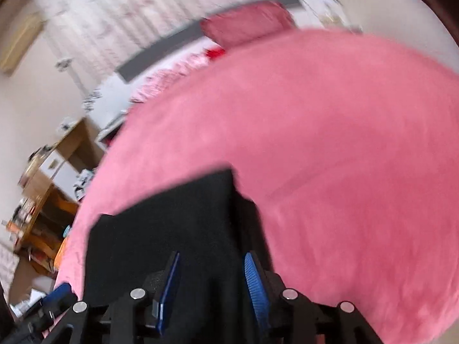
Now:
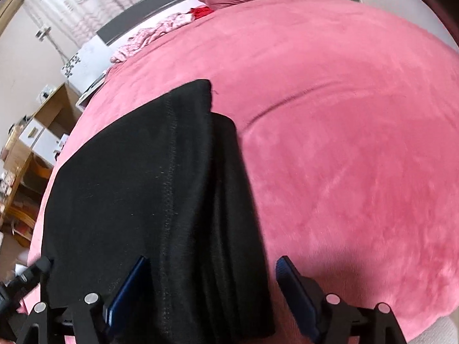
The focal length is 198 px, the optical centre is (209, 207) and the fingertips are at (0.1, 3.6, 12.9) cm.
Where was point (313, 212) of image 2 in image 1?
[317, 278]
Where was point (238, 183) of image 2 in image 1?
[260, 254]
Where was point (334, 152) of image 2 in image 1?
[337, 228]
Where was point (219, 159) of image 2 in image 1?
[245, 237]
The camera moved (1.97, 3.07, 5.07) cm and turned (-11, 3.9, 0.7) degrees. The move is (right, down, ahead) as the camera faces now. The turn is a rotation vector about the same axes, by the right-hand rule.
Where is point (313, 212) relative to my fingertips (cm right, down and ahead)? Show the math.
Same point in image 1: (317, 278)
Lens distortion: too large to triangulate
Depth ≈ 12.0 cm
Right of the camera ≈ 7.0 cm
Down from the camera ≈ 0.4 cm
Offset = (right, down, depth) - fingertips = (7.0, 0.4, 12.0) - (0.1, 3.6, 12.9) = (6.9, -3.2, -0.9) cm
Is that point where the fingertips would close? no
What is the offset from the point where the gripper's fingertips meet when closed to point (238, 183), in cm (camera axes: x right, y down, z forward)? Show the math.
Same point in image 1: (260, 254)
Lens distortion: too large to triangulate
Depth ≈ 14.8 cm
Right of the camera = (x - centre x) * depth / focal length = (238 - 209) * 14.8 / 198 = 2.2 cm
Down from the camera = (y - centre y) * depth / focal length = (183 - 207) * 14.8 / 198 = -1.8 cm
Offset = (right, down, depth) - fingertips = (2.2, -1.8, 14.8) - (0.1, 3.6, 12.9) = (2.1, -5.4, 1.9) cm
Is that point where the fingertips would close? no
